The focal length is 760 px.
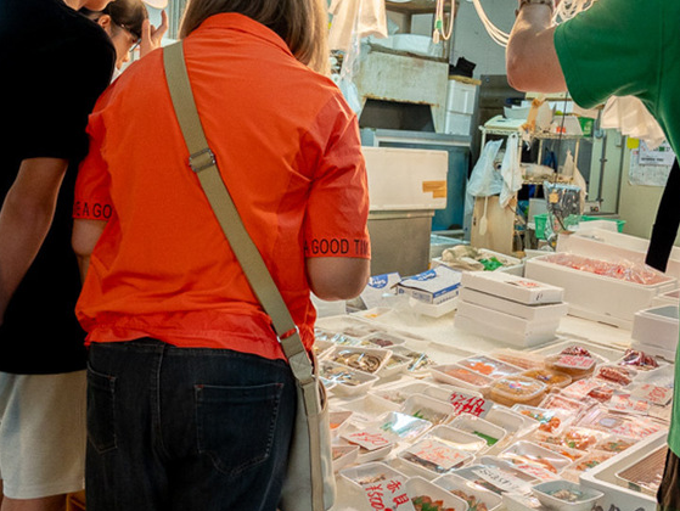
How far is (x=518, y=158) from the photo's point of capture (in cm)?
657

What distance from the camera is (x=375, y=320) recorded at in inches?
134

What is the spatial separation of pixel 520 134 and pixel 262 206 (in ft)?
17.6

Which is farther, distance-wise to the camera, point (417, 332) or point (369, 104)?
point (369, 104)

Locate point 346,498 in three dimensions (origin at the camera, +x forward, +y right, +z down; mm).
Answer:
(1848, 16, 589)

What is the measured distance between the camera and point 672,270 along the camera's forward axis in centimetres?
384

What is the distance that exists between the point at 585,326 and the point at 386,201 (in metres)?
1.24

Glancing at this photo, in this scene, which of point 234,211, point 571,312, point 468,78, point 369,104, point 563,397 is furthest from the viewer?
point 468,78

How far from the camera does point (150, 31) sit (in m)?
2.97

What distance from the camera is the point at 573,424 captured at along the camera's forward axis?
2.27 m

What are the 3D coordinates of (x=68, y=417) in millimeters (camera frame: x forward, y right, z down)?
(1876, -657, 394)

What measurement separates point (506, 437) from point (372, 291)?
159cm

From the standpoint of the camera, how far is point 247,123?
1393 mm

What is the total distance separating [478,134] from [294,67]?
7530 millimetres

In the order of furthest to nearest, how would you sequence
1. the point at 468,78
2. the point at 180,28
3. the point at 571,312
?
the point at 468,78 > the point at 571,312 > the point at 180,28

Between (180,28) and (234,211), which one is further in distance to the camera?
(180,28)

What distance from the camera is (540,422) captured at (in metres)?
2.25

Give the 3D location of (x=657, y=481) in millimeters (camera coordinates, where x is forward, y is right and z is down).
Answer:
(1915, 812, 577)

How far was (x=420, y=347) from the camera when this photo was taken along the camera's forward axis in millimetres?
3029

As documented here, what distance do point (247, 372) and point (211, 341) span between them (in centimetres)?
9

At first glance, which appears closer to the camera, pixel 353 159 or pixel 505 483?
pixel 353 159

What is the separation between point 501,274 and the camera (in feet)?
10.9

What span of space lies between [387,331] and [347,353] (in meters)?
0.39
